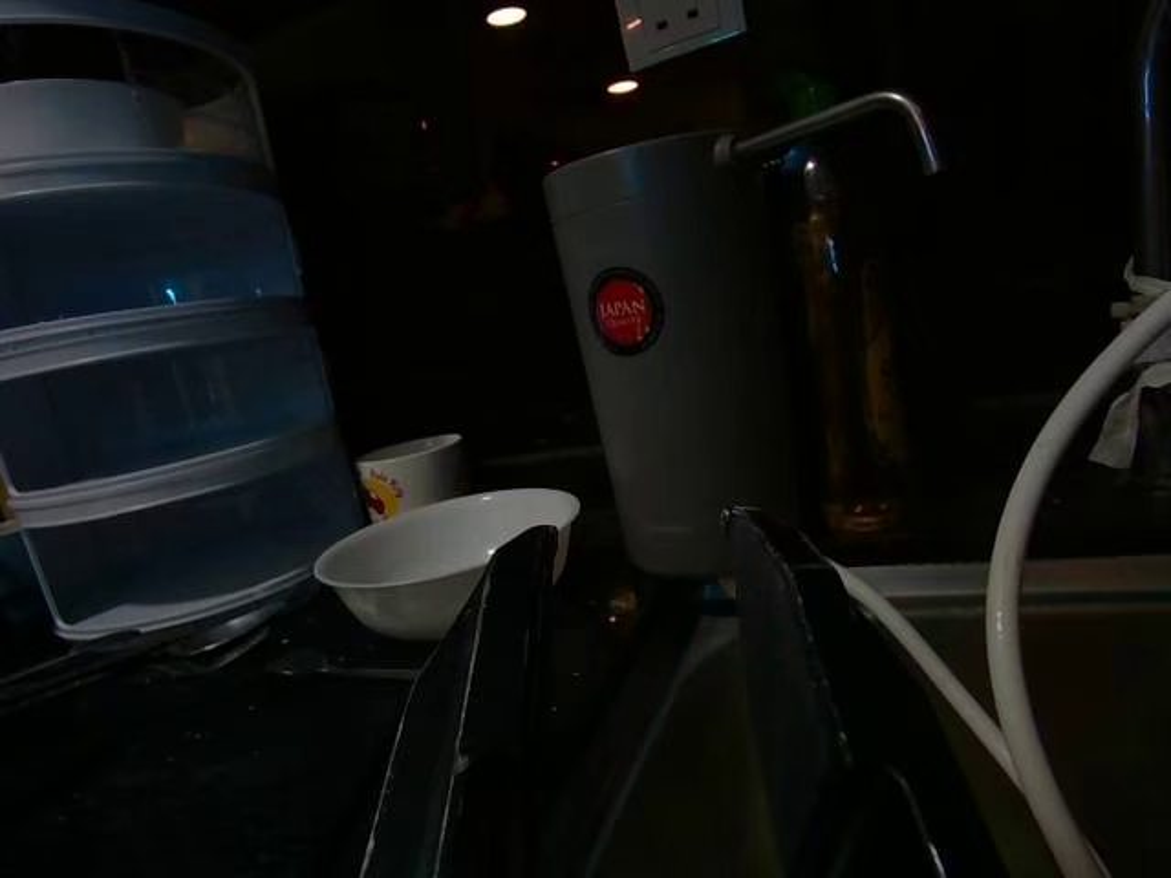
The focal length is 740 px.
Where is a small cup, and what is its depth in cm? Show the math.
Position in the image: (412, 474)
Opposite edges: (364, 488), (462, 464)
Size in the image = sqrt((462 - 364)^2 + (488 - 464)^2) = 101 px
Real size: about 7.9 cm
Distance = focal length * real size / size in the image = 740 * 7.9 / 101 = 57.9 cm
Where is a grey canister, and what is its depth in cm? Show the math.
Position in the image: (661, 229)
Opposite edges: (639, 143), (722, 509)
Size in the image = sqrt((722 - 639)^2 + (509 - 143)^2) = 375 px
Real size: about 20.8 cm
Distance = focal length * real size / size in the image = 740 * 20.8 / 375 = 41.0 cm
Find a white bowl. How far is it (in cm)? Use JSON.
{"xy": [429, 584], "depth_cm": 37.6}
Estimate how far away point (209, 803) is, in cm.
29.9
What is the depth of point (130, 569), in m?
0.556
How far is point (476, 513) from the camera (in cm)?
51.7
